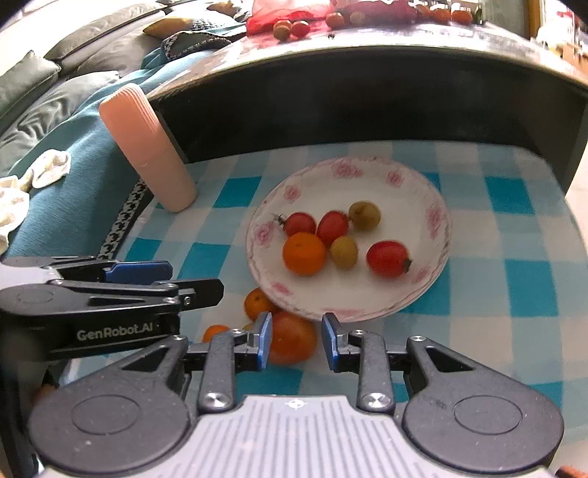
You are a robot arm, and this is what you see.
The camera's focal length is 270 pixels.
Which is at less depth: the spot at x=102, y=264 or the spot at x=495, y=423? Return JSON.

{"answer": "spot at x=495, y=423"}

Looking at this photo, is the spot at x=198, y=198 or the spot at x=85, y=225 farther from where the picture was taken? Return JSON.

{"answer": "spot at x=198, y=198"}

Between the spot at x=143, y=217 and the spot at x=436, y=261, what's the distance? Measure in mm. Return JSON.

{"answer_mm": 391}

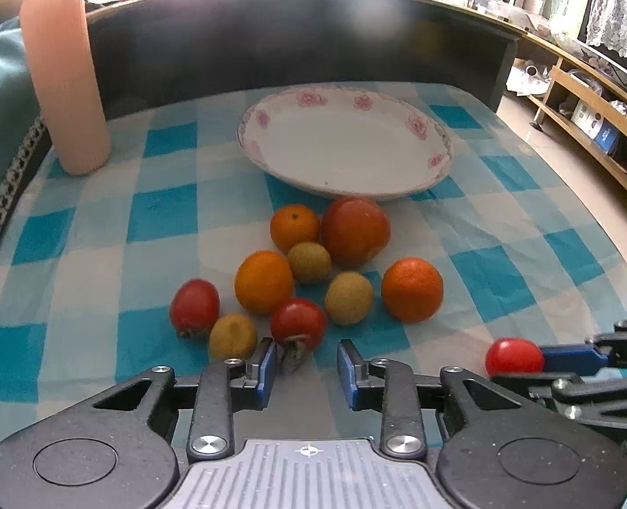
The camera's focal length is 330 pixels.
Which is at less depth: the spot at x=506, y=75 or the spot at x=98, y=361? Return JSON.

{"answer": "spot at x=98, y=361"}

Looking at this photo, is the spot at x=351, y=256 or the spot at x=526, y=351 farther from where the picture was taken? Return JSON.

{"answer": "spot at x=351, y=256"}

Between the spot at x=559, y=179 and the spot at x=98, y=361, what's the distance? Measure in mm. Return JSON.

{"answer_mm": 469}

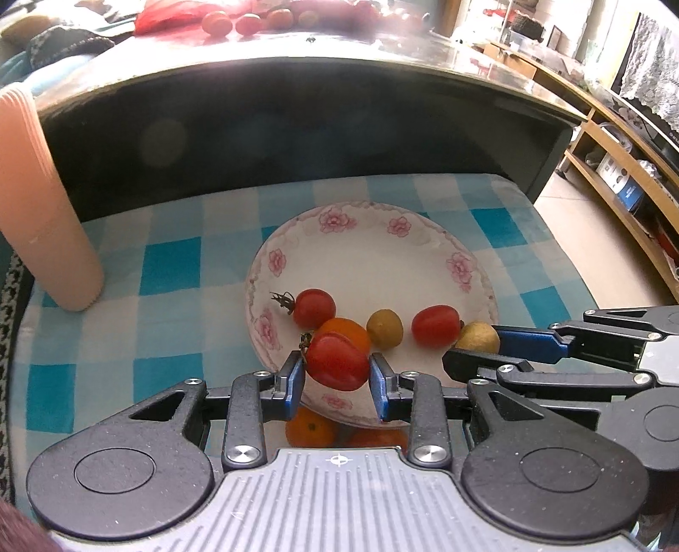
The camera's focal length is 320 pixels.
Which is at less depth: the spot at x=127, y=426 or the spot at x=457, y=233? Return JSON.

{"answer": "spot at x=127, y=426"}

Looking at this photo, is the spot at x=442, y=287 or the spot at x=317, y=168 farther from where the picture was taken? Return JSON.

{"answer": "spot at x=317, y=168"}

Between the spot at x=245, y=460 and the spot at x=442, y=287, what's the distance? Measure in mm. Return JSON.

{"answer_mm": 221}

